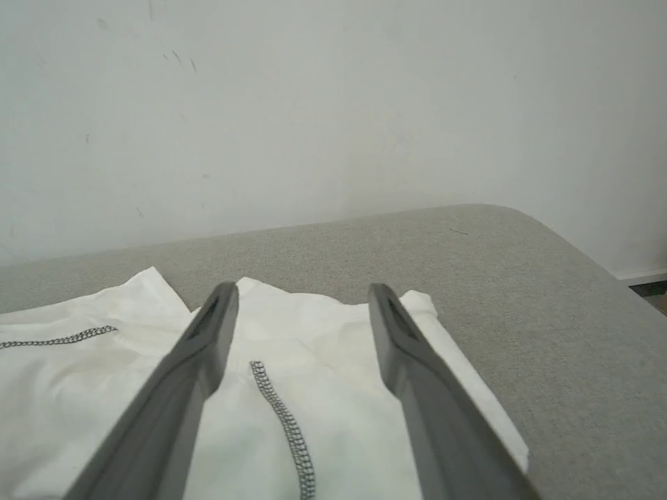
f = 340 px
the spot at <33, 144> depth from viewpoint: 17.8 inches
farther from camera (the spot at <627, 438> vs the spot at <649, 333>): the spot at <649, 333>
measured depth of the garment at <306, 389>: 8.9 inches
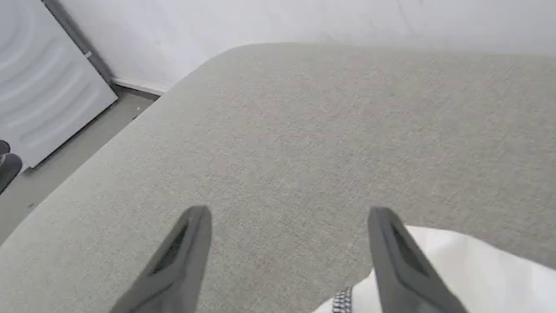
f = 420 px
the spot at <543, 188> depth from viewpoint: 9.1 inches
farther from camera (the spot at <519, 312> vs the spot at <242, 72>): the spot at <242, 72>
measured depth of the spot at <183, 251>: 3.6 inches
